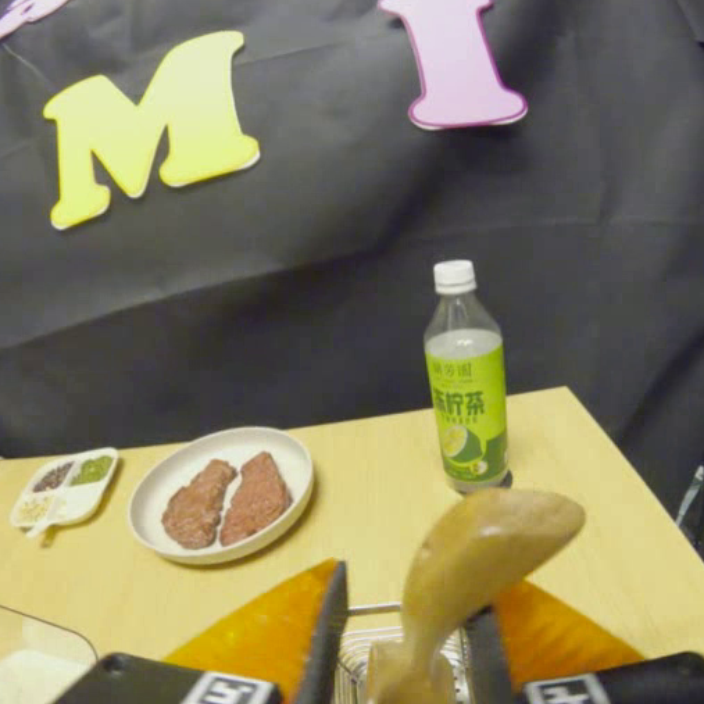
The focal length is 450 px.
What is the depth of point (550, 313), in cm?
63.2
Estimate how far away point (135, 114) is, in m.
0.458
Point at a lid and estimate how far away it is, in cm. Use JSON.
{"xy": [451, 272], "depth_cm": 31.2}
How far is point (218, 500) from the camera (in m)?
0.410
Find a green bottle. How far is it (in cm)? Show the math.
Pixel: (464, 345)
Opposite edges: (429, 378), (503, 372)
Span in pixels = √((503 - 429)² + (378 - 372)²) = 74 px
Physical span ≈ 5.6 cm
Depth = focal length · physical span / span in pixels = 450 · 5.6 / 74 = 34.1 cm
